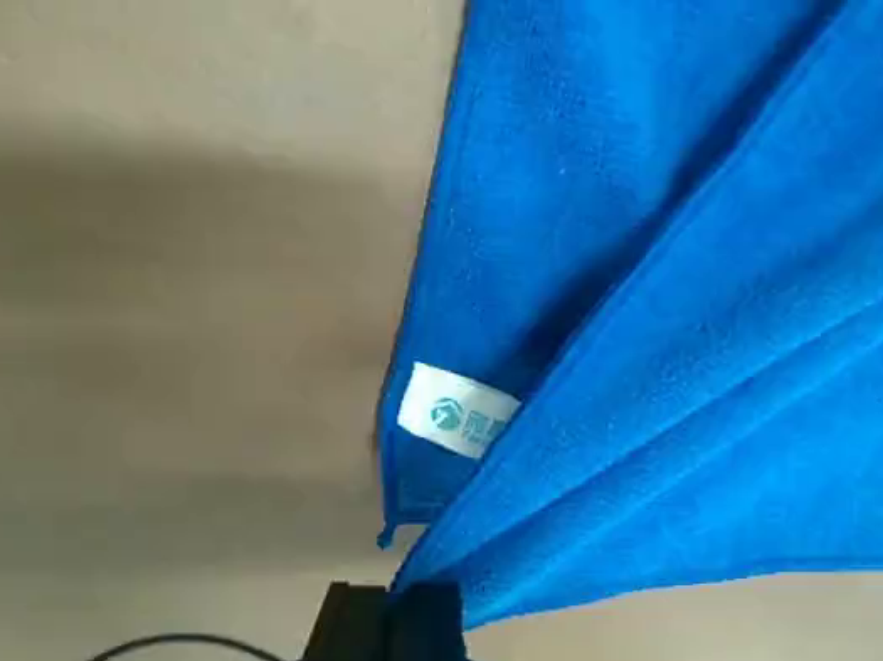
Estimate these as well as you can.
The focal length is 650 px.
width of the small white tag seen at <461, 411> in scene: 2.2 cm
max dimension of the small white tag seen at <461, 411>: 3.1 cm
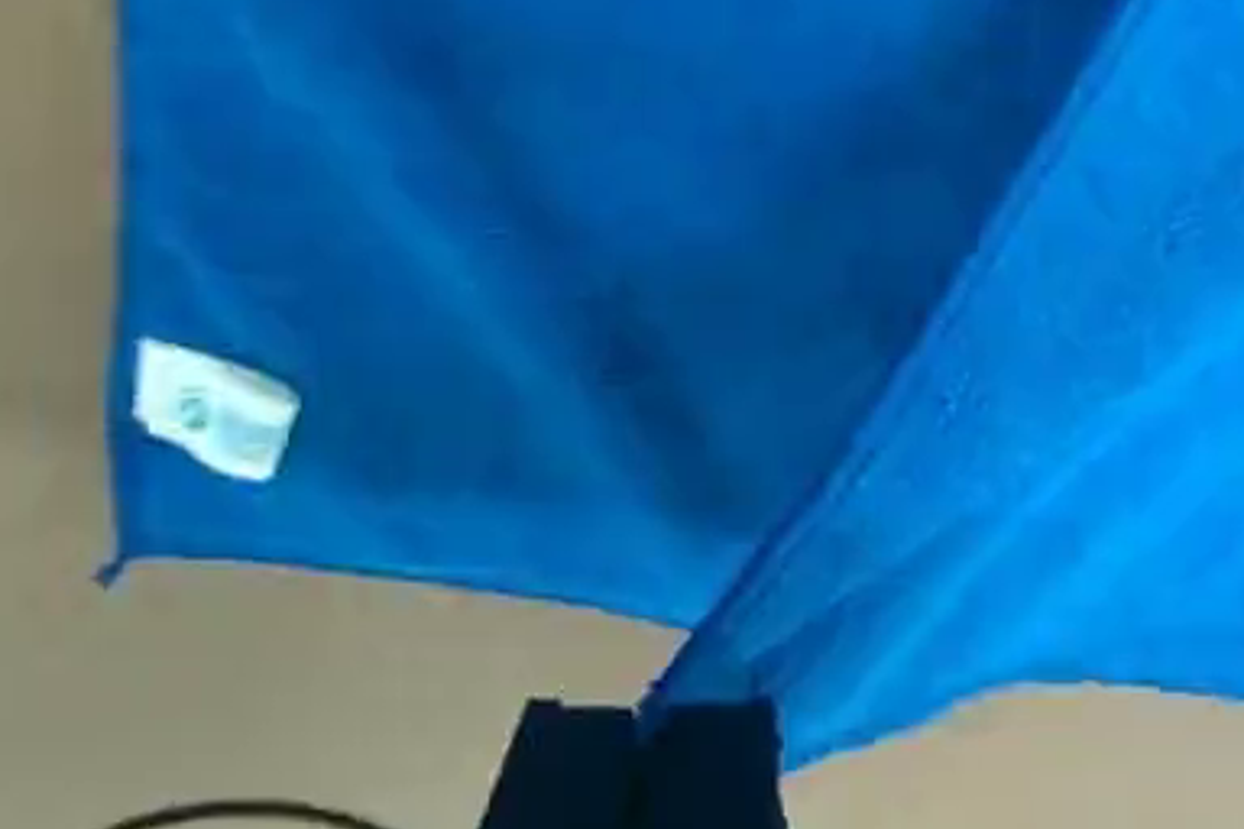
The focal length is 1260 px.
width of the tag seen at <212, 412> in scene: 3.3 cm
